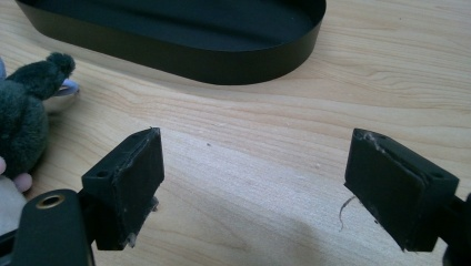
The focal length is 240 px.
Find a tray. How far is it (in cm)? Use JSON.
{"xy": [168, 57], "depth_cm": 17.6}
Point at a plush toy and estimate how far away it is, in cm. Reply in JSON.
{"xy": [22, 111], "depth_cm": 11.9}
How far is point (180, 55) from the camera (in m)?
0.170
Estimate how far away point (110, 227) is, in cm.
6.6
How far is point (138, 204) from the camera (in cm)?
7.4
